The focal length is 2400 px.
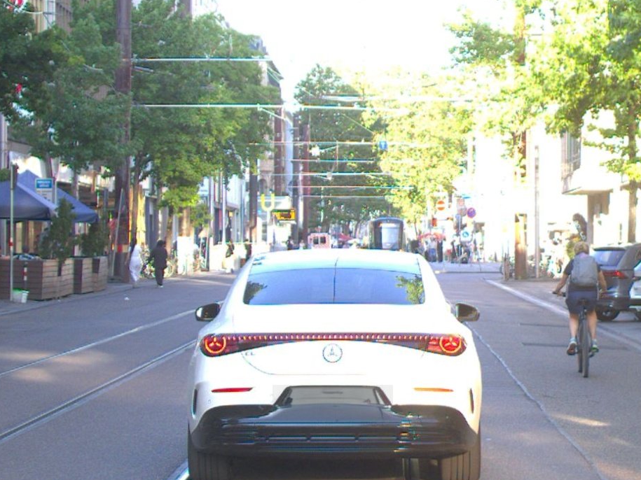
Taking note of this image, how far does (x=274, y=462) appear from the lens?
1414 centimetres

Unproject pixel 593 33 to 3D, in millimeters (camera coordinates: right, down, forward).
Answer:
(6375, -4784, 55906)

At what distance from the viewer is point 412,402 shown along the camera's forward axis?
13805mm

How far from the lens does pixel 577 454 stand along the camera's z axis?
17.5 meters

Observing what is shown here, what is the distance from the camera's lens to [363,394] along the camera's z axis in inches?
543

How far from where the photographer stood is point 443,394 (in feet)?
45.4

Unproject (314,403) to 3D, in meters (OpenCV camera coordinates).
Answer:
(-0.03, 0.93, 13.82)

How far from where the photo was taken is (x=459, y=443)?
1379 cm

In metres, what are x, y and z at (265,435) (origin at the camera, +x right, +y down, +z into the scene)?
(-0.32, 1.12, 13.81)

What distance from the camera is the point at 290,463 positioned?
14.1 meters

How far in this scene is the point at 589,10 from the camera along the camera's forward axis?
53412mm

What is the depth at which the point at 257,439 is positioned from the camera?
45.5 feet

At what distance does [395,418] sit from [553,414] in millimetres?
7978

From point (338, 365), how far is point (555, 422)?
7.01 metres

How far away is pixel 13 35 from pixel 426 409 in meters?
43.2
